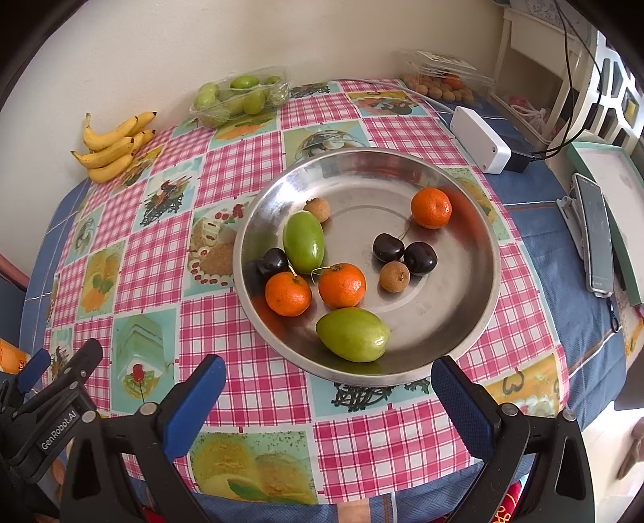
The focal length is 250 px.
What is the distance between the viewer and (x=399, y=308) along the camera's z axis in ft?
0.673

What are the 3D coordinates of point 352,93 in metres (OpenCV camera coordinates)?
(0.050, -0.360, 0.367)

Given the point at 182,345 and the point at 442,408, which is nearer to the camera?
the point at 442,408

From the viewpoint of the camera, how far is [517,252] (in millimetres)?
212

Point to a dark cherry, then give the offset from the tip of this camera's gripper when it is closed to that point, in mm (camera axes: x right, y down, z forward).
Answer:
[274, 262], offset (-45, -54, 77)

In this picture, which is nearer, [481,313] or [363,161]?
[481,313]

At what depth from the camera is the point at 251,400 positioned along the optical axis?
18.3 cm

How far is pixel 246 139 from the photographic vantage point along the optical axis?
32.2 cm

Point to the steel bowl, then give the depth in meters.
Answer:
(463,282), 0.202 meters

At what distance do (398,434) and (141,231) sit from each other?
1.289 ft

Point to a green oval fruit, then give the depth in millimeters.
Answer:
(353, 334), 166 millimeters

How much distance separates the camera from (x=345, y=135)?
30.3 cm

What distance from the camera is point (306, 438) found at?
16.7 centimetres

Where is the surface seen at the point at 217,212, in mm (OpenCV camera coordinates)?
(-130, -85, 268)

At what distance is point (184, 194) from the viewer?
11.54 inches

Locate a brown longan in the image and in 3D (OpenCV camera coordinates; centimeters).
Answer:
(395,276), at (5.5, -0.5, 19.2)

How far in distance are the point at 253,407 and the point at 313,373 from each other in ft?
0.230

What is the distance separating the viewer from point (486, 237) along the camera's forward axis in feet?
0.620

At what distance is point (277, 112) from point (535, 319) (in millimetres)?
480

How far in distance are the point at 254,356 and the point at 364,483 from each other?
0.464ft

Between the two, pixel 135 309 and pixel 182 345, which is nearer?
pixel 182 345
